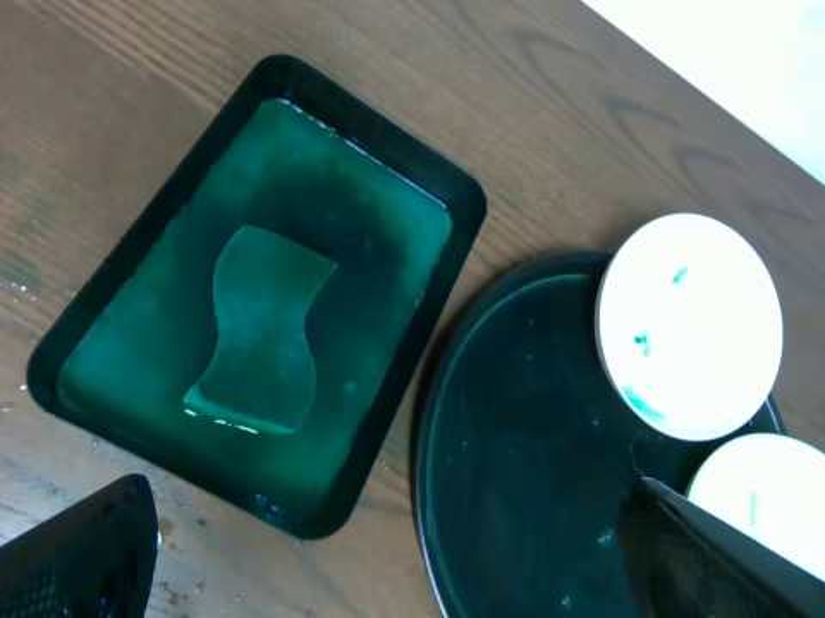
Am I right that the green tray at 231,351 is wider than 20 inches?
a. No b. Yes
a
